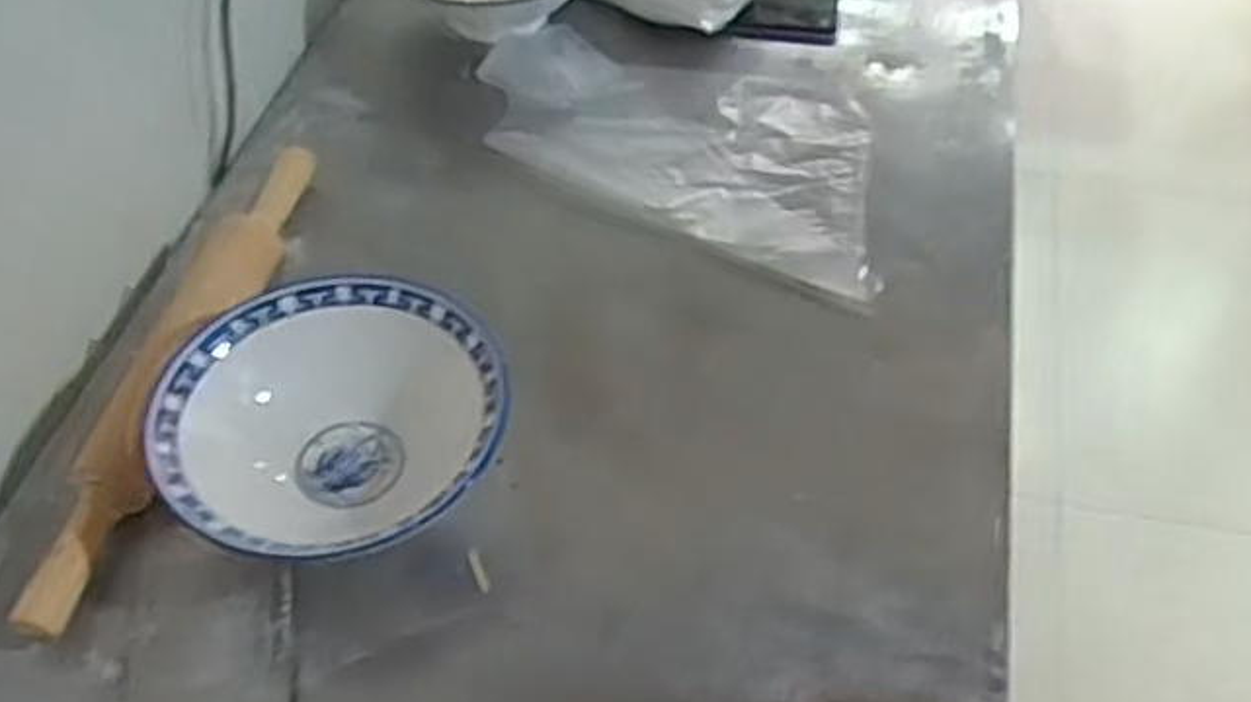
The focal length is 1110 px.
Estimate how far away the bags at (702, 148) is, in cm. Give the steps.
Edges: (481, 60), (865, 210)
Physical span: about 32.4 cm
Span in the image = sqrt((865 - 481)^2 + (210 - 60)^2) = 412 px
Distance from the camera = focal length * physical span / span in the image = 1110 * 32.4 / 412 = 87.3 cm
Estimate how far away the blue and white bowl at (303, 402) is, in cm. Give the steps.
Edges: (144, 418), (508, 418)
Physical span: about 21.6 cm
Span in the image = 508 - 144 = 364 px
Distance from the camera = focal length * physical span / span in the image = 1110 * 21.6 / 364 = 65.9 cm
